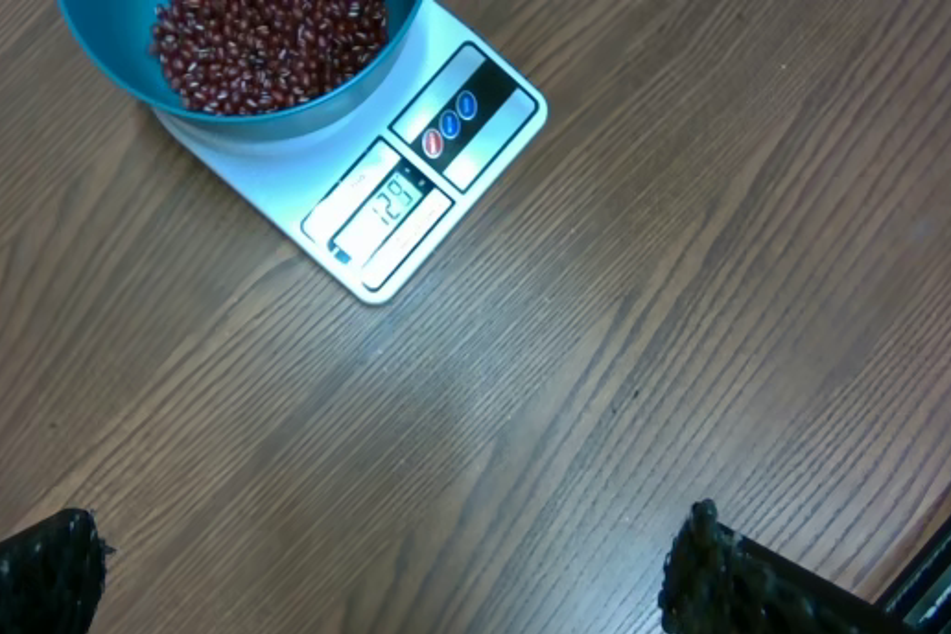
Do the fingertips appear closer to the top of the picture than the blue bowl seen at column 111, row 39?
no
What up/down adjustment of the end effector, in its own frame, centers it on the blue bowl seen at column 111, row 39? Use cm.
7.4 cm up
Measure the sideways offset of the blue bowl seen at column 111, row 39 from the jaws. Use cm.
13.0 cm to the left
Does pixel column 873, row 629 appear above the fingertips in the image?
no
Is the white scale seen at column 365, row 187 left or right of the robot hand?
left
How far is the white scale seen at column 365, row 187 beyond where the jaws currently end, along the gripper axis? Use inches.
roughly 10.0 in
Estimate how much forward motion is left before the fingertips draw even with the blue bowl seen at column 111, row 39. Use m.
roughly 0.233 m
